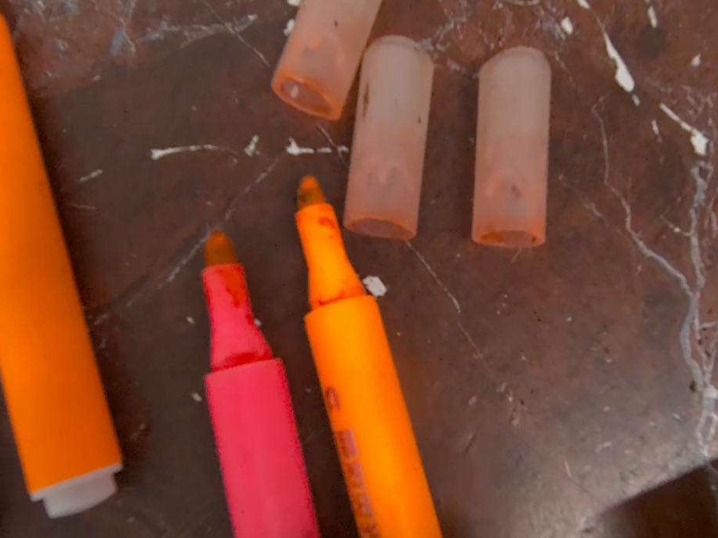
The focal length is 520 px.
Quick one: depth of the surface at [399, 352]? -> 11.3 cm.
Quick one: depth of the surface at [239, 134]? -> 12.4 cm.
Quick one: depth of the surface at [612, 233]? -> 11.3 cm.
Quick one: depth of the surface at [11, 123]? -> 11.7 cm.
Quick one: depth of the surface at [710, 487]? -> 10.2 cm.
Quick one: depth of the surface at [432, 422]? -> 11.0 cm.
